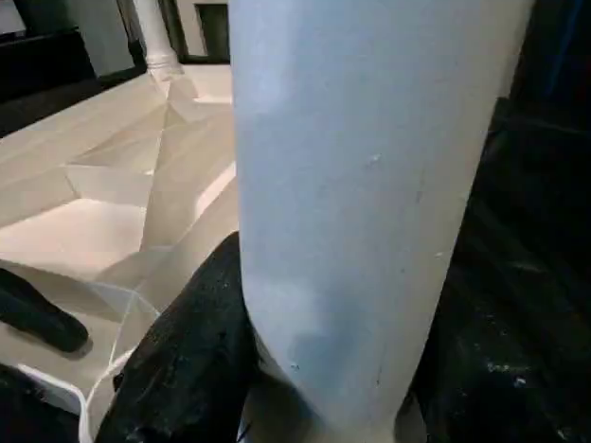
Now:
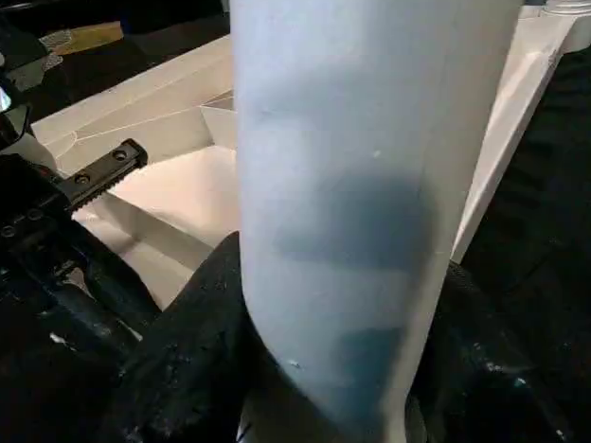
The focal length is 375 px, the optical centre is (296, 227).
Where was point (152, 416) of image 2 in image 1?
on the gripper
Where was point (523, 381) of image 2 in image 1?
on the gripper
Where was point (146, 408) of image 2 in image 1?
on the gripper
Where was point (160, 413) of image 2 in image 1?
on the gripper
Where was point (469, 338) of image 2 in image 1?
on the gripper
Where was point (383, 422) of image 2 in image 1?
on the gripper
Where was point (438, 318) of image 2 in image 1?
on the gripper
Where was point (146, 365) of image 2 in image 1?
on the gripper
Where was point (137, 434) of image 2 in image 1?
on the gripper
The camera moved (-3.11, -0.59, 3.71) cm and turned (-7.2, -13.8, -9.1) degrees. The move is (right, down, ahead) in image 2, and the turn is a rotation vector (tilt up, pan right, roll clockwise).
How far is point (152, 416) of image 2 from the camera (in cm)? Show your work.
Same point in image 1: it moves with the camera, so can't triangulate
Depth by eye ≈ 5.0 cm
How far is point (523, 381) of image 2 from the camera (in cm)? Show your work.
Same point in image 1: it moves with the camera, so can't triangulate
Depth by eye ≈ 5.5 cm
